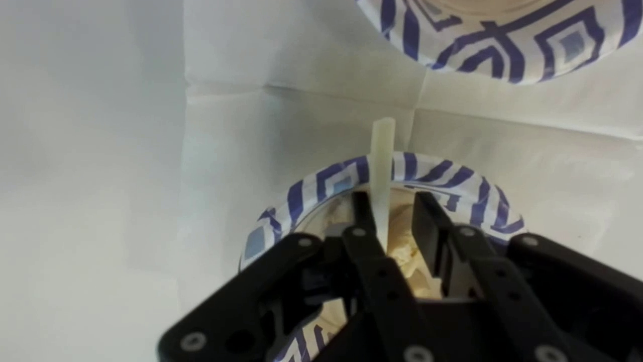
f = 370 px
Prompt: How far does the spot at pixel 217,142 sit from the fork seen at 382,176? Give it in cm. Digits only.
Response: 8.8

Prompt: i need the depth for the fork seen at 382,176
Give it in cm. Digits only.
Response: 16.7

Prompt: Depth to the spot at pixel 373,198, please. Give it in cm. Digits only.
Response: 17.1

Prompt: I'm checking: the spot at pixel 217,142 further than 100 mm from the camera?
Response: yes

